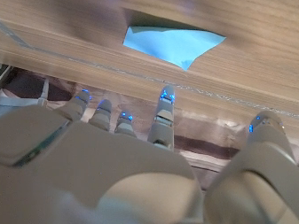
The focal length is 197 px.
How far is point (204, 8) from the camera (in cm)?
12.7
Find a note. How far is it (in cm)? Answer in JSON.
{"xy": [173, 43], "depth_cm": 18.0}
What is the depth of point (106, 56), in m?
0.27
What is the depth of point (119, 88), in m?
0.50
